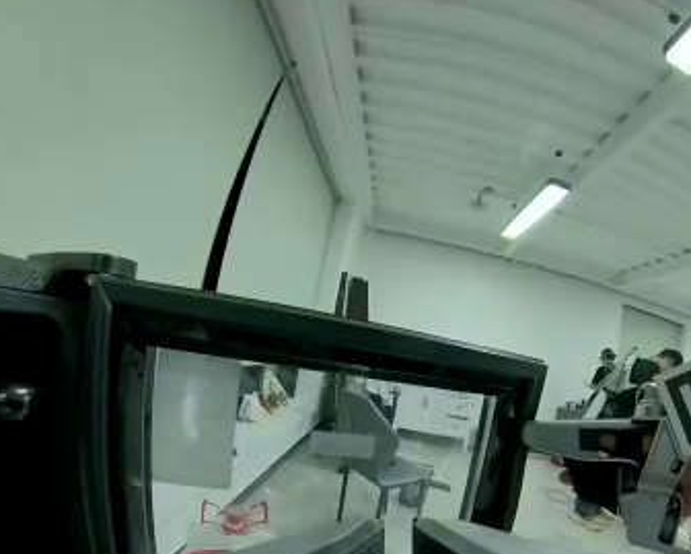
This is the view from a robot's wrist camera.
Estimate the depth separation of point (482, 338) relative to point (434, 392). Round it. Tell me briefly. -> The range offset of point (482, 338) beyond point (434, 392) is 3.6m.
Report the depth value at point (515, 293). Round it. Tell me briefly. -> The depth of point (515, 293) is 4.0m.
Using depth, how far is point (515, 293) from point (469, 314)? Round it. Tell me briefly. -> Point (469, 314) lies at a distance from point (515, 293) of about 0.8m.
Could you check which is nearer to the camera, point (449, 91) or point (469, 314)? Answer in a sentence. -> Weighing point (449, 91) against point (469, 314) for camera distance, the nearer is point (449, 91).
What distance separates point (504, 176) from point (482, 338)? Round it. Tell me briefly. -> Measured point to point, point (504, 176) and point (482, 338) are 2.1m apart.
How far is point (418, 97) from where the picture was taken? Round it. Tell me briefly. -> The camera sees point (418, 97) at a depth of 2.3m.
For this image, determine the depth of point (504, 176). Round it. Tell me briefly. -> The picture puts point (504, 176) at a depth of 2.9m.
